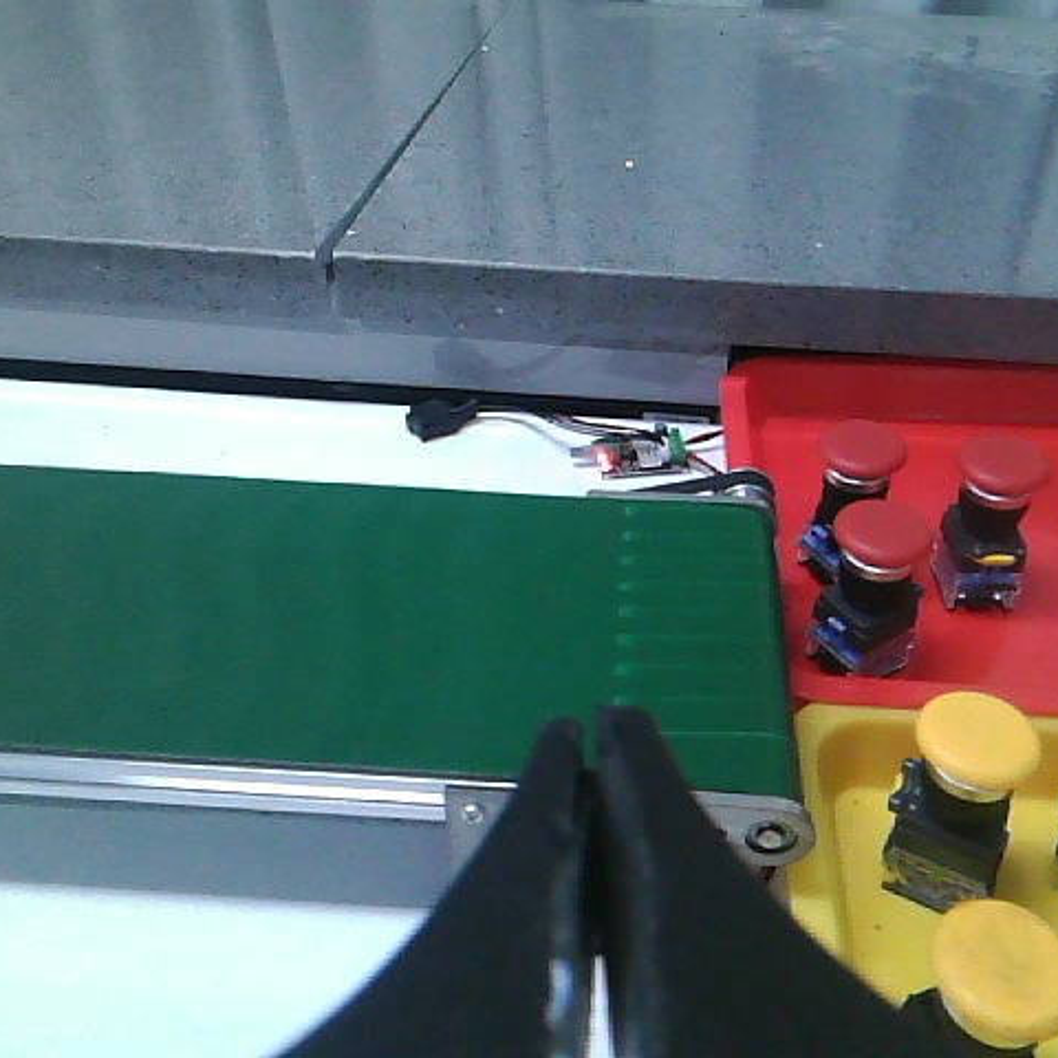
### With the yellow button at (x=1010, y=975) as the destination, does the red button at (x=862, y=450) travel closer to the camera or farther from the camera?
closer

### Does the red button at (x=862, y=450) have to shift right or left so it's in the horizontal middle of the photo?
left

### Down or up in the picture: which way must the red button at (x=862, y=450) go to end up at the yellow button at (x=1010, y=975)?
down

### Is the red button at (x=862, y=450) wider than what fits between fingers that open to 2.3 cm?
yes

